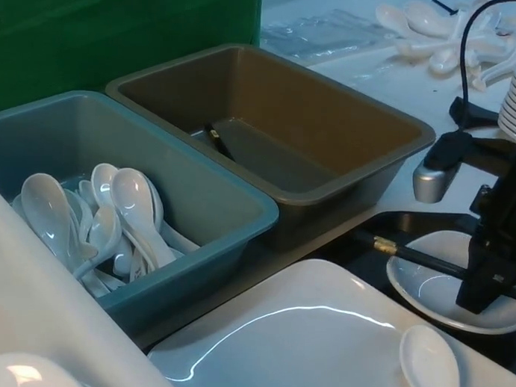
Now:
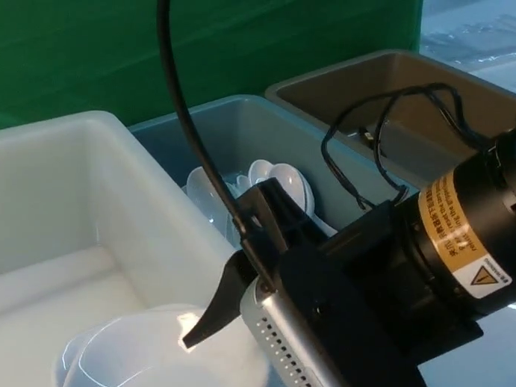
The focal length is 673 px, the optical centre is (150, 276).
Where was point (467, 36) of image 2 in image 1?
[304, 30]
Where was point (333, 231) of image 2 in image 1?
[183, 241]
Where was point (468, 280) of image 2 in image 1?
moved
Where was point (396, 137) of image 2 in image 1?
[241, 134]
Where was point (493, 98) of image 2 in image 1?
[334, 95]
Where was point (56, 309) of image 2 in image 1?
out of view
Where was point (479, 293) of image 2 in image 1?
moved
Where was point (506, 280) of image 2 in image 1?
moved
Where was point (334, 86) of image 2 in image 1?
[177, 81]
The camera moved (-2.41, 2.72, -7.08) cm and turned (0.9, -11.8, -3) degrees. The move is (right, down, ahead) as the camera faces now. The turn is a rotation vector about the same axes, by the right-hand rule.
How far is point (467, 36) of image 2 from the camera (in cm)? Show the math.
Same point in image 1: (304, 30)
Lens distortion: small
Corrected for the turn = (304, 30) rotated by (-0.9, 11.8, 3) degrees = (472, 37)
Disparity in x = 472 - 467 = 5 px, too small to triangulate
Estimated depth ≈ 113.3 cm
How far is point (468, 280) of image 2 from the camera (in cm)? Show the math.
Same point in image 1: it moved, so can't triangulate
Estimated depth ≈ 25.8 cm
